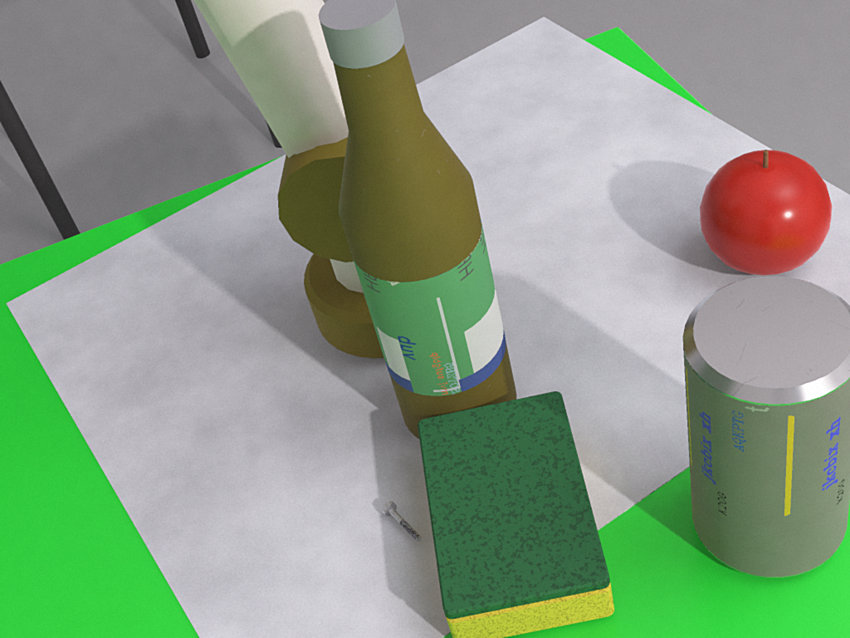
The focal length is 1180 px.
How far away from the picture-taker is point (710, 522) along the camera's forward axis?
1.634 feet

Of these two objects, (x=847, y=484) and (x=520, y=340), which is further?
(x=520, y=340)

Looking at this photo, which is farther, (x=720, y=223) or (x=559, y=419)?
(x=720, y=223)

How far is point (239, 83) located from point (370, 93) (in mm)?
1773

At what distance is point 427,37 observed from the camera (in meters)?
2.155

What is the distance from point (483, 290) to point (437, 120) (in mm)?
282

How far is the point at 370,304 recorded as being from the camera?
537 millimetres

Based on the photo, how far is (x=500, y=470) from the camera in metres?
0.536

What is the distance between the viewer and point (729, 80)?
189.2 cm

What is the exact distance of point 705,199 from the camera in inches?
24.25

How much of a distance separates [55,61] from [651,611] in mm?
2132

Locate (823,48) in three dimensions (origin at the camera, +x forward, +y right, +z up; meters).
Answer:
(1.905, 0.642, 0.436)

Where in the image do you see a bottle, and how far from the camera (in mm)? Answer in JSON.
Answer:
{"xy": [412, 226], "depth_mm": 489}

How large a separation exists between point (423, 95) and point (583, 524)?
0.394 meters

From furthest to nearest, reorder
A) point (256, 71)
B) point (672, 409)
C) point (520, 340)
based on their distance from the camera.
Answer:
point (520, 340)
point (672, 409)
point (256, 71)

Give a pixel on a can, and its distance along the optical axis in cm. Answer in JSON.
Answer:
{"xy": [769, 424], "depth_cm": 43.1}

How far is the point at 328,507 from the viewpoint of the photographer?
1.892 feet

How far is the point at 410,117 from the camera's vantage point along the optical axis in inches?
18.57

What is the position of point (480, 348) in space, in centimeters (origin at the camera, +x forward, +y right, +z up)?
(54.8, 2.6, -1.4)
